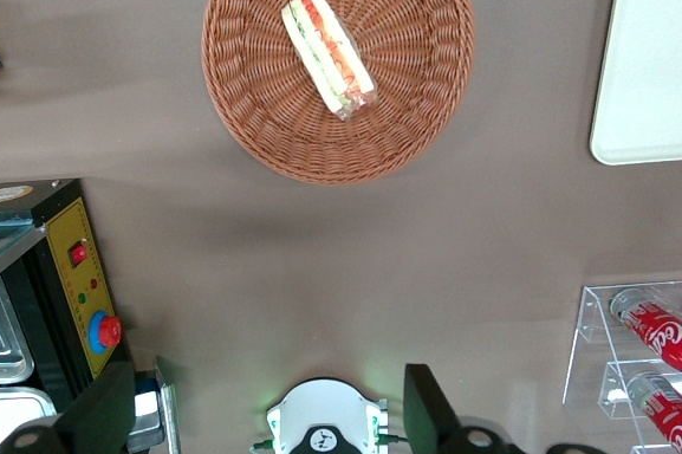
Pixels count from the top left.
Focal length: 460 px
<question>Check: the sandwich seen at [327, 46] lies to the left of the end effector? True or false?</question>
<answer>False.</answer>
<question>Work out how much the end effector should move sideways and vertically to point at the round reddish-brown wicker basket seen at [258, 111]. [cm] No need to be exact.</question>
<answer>The move is 4 cm left and 12 cm up.</answer>
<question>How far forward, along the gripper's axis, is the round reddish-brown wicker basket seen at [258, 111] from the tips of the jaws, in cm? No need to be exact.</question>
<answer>Roughly 42 cm.</answer>
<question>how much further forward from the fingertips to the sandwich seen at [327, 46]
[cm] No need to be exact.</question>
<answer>Close to 33 cm.</answer>
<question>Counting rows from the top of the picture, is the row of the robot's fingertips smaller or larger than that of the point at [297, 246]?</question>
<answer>The row number is larger for the robot's fingertips.</answer>
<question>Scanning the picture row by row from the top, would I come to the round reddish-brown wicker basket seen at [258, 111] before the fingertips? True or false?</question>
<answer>True.</answer>
